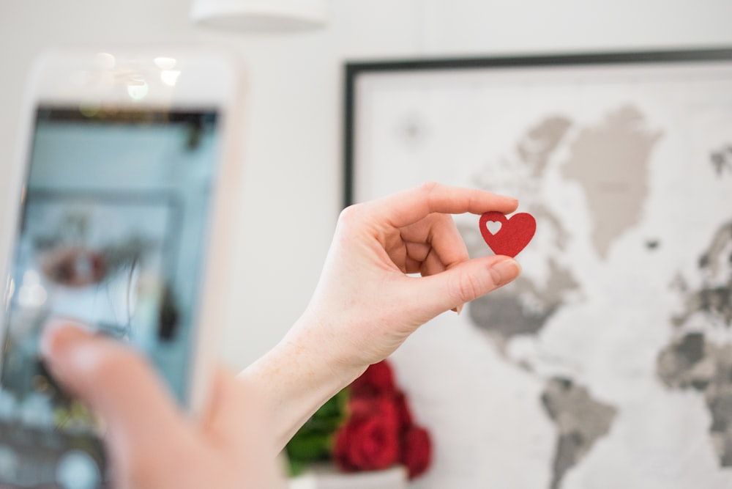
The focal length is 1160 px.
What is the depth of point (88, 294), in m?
0.605
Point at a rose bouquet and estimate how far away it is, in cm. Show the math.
Location: (364, 429)
Edges: (288, 443), (422, 427)
Size in pixels = √((422 − 288)² + (443 − 427)²) = 135 px
True size ≈ 16.0 cm
Distance = focal length × true size ÷ size in pixels = 1160 × 16.0 ÷ 135 = 137.5 cm
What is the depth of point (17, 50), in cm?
159.9
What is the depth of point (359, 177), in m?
1.498
